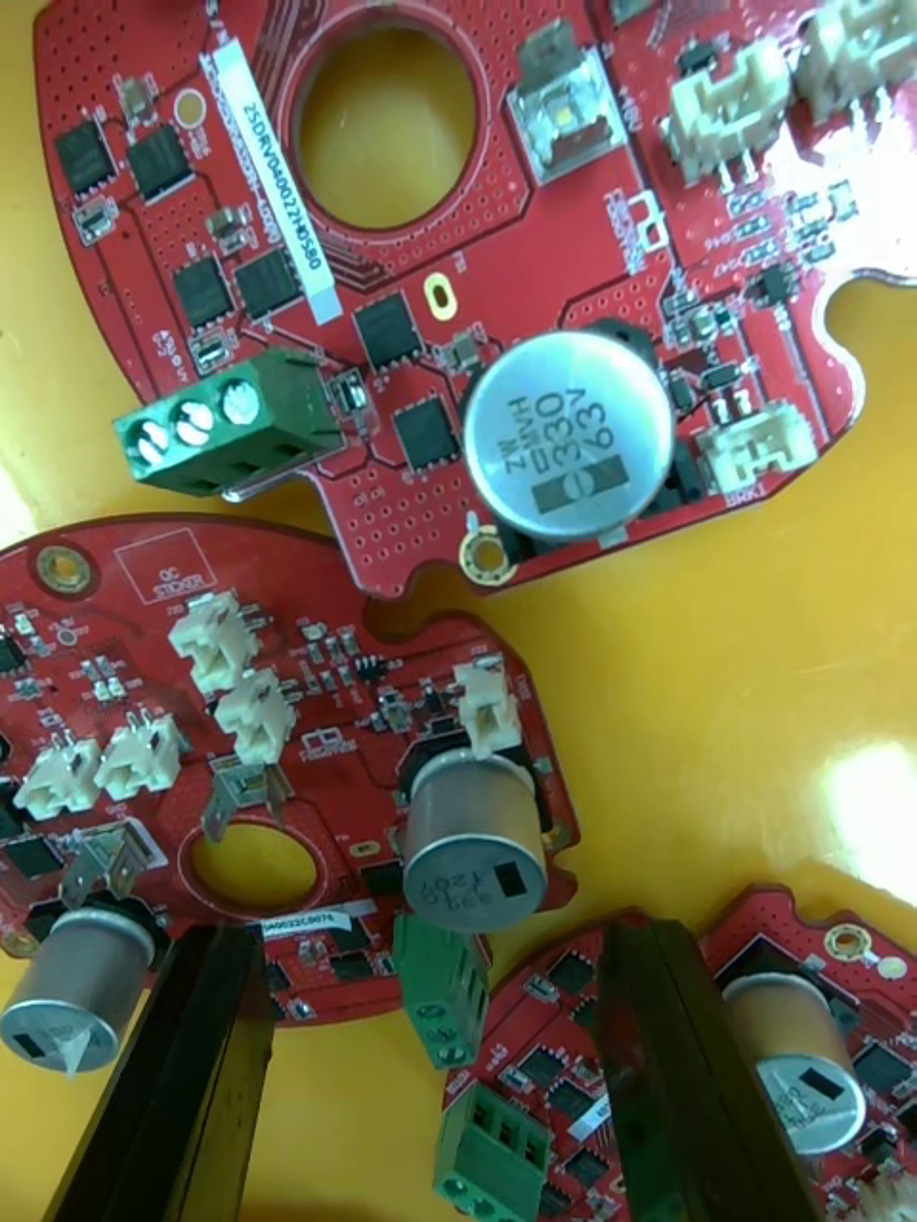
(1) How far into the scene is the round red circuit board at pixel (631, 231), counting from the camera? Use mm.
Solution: 67mm
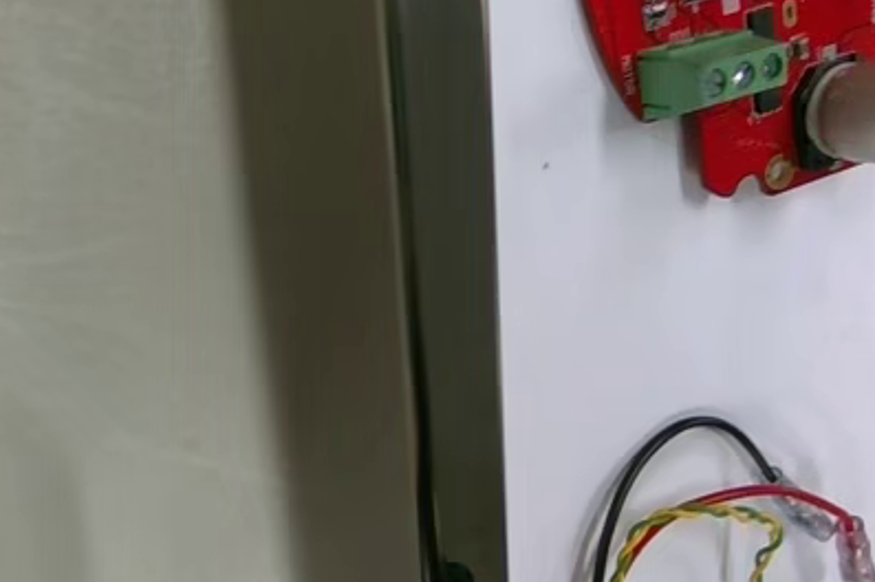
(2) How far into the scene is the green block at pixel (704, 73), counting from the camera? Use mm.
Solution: 132mm
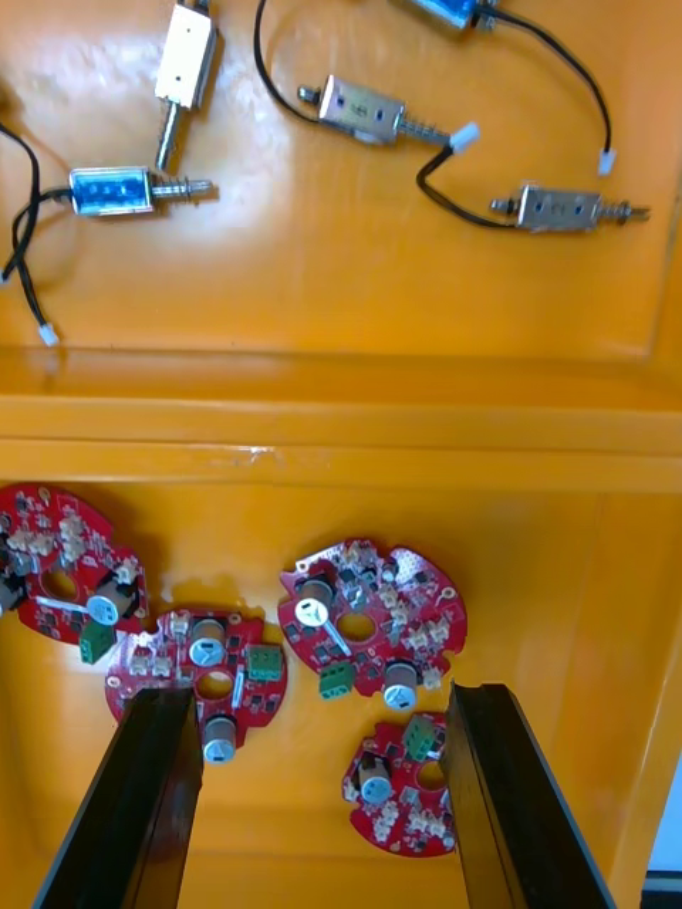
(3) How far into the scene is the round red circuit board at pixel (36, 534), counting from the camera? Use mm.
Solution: 255mm
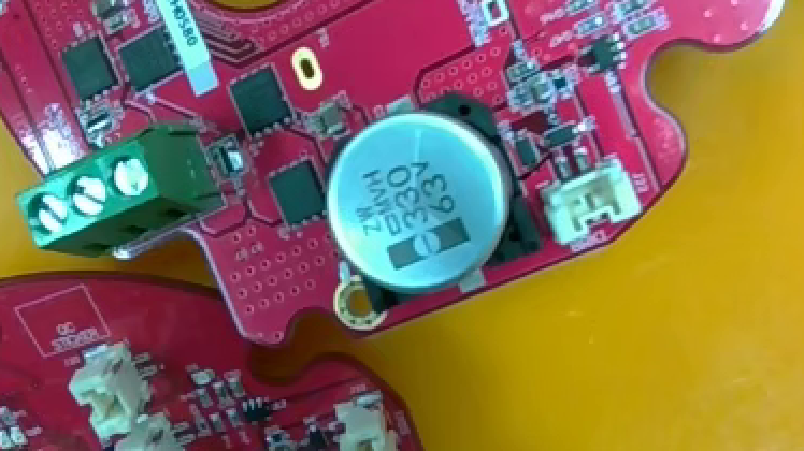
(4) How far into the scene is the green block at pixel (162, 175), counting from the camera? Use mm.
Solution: 83mm
